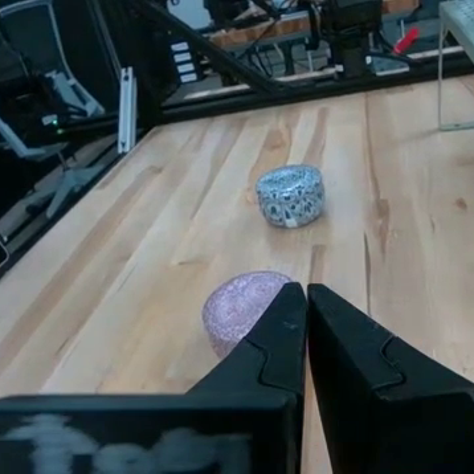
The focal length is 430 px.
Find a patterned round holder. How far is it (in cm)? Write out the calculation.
Location: (290, 187)
Edges: (258, 196), (323, 196)
Span in the image = 323 - 258 = 65 px
True span ≈ 5.7 cm
Distance from the camera = focal length × true span / span in the image = 430 × 5.7 / 65 = 37.7 cm
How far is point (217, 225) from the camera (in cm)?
42.7
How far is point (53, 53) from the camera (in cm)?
228.7
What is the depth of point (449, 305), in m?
0.280
